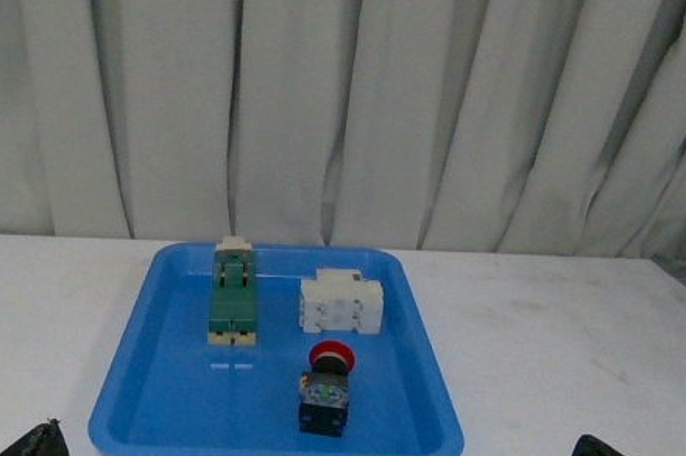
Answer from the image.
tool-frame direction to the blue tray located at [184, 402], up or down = Down
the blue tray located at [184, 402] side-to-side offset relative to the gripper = Left 6 centimeters
